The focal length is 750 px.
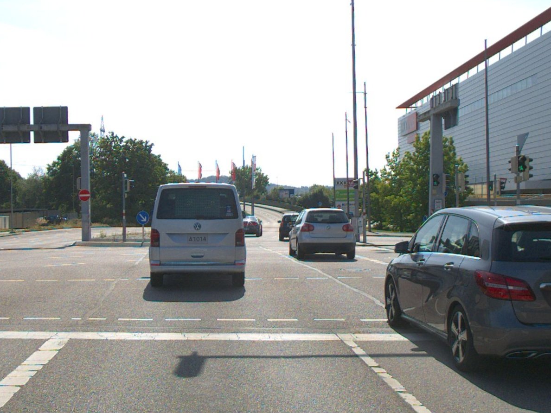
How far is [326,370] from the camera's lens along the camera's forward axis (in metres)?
7.14

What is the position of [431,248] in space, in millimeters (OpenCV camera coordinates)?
(1835, 475, 8990)

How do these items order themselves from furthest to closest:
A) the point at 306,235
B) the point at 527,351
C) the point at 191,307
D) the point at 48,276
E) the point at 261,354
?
1. the point at 306,235
2. the point at 48,276
3. the point at 191,307
4. the point at 261,354
5. the point at 527,351

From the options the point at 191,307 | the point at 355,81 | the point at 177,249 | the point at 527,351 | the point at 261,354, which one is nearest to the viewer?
the point at 527,351

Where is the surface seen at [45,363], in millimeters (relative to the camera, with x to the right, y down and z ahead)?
(-2271, 1476, 7261)

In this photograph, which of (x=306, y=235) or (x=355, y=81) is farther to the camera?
(x=355, y=81)

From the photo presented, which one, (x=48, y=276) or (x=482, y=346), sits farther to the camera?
(x=48, y=276)

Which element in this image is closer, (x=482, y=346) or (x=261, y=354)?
(x=482, y=346)

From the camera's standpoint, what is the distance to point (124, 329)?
938 cm

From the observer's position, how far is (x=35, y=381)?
6438 millimetres

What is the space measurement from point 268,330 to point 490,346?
11.1ft

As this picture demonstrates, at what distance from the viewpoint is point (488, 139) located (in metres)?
47.6

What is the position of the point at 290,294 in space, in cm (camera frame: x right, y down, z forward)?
(26, 148, 1332)

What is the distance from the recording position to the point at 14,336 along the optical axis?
28.5ft

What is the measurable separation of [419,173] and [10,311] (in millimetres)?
53238

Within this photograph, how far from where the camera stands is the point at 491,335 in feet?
22.1

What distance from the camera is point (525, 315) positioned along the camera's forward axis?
6418mm

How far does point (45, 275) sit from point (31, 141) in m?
23.3

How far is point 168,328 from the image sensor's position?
31.4ft

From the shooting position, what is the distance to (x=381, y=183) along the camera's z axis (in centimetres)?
7451

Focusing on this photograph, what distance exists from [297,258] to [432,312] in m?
14.5

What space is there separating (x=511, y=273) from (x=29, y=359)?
4.63m

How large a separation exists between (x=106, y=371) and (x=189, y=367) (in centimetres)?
79
